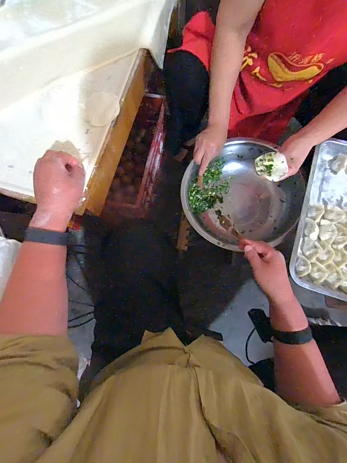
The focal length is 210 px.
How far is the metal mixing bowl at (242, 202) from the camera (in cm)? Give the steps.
Endpoints: (180, 194), (304, 194)
Actual size ~ 38.2 cm
Size in the image = 304 - 180 = 124 px
Depth = focal length * actual size / size in the image = 210 * 38.2 / 124 = 64.7 cm
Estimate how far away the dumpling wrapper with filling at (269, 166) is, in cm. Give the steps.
Endpoints: (254, 166), (288, 166)
Actual size ~ 8.2 cm
Size in the image = 288 - 254 = 34 px
Depth = focal length * actual size / size in the image = 210 * 8.2 / 34 = 50.6 cm
